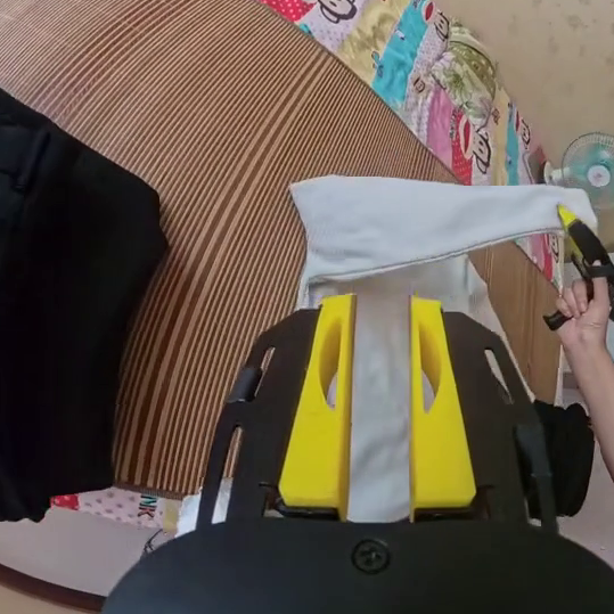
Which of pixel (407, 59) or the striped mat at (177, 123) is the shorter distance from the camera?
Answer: striped mat at (177, 123)
